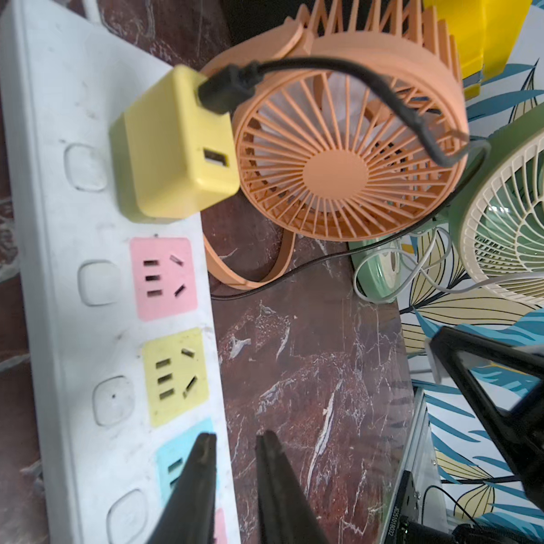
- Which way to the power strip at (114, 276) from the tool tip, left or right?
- Left.
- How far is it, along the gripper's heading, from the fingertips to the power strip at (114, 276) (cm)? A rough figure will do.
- 4 centimetres.
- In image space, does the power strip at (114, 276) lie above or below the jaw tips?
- Above.
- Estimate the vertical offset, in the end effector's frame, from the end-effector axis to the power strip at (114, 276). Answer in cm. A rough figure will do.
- Up 3 centimetres.
